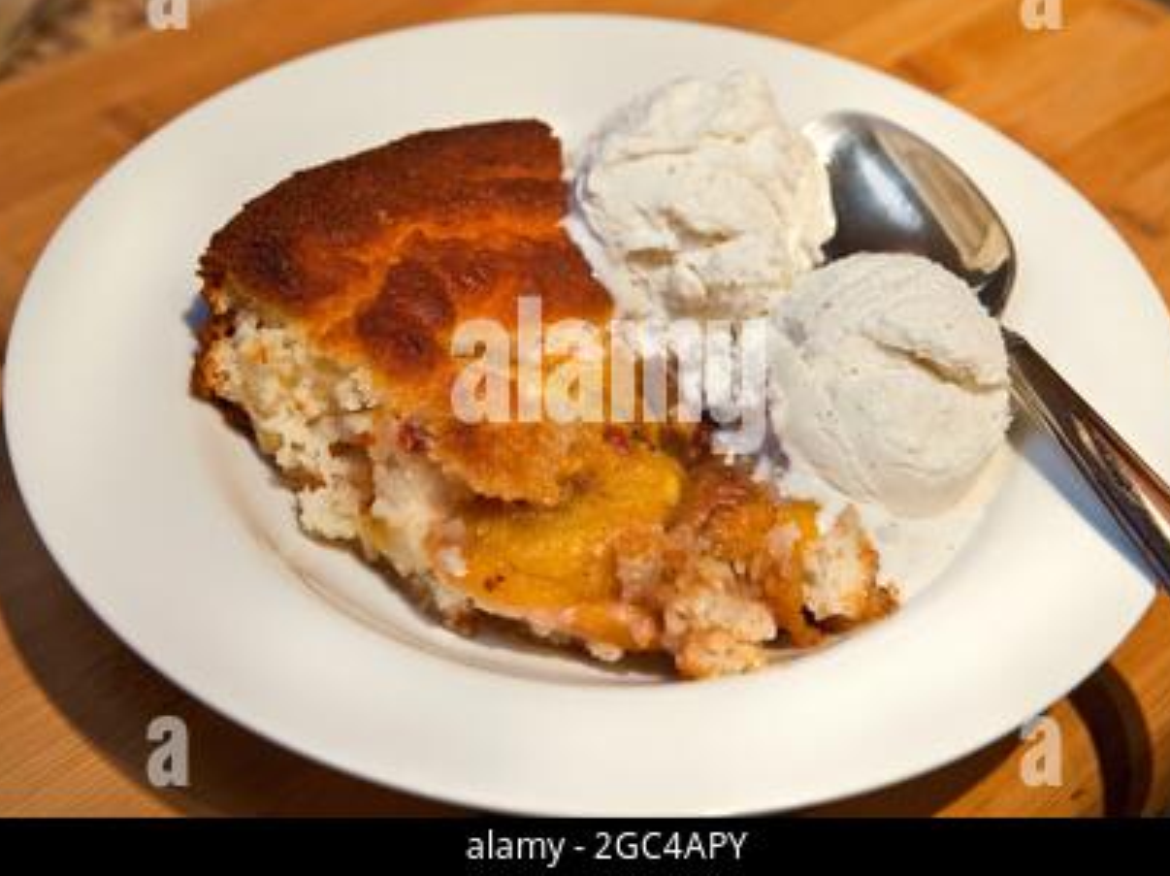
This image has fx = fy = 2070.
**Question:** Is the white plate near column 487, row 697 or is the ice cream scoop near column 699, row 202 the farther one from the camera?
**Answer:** the ice cream scoop

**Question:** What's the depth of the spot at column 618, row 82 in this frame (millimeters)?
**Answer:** 461 millimeters

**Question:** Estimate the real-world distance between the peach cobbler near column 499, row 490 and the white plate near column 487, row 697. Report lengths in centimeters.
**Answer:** 4.5 centimeters

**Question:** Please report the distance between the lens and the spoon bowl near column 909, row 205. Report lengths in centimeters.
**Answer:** 43.4 centimeters

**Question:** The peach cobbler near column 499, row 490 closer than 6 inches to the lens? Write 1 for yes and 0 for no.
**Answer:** 0

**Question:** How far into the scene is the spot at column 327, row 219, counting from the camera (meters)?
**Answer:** 0.395 meters

